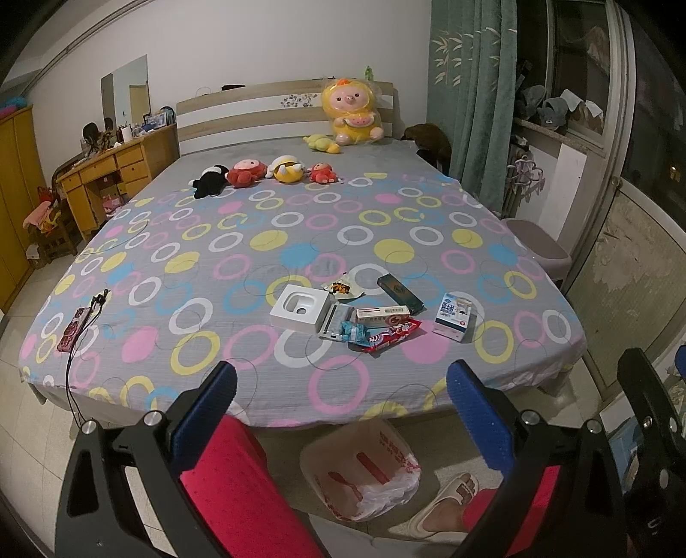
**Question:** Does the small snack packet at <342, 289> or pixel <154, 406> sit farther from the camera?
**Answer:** The small snack packet at <342, 289> is deeper.

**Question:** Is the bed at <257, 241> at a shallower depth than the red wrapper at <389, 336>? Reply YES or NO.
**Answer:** NO.

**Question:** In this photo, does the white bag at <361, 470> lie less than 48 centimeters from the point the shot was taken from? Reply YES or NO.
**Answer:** NO.

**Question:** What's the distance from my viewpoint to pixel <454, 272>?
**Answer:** Its depth is about 63.5 centimeters.

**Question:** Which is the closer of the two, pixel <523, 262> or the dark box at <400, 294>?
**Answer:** The dark box at <400, 294>, I think.

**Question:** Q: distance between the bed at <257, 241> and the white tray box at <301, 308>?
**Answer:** I'd say 31.9 centimeters.

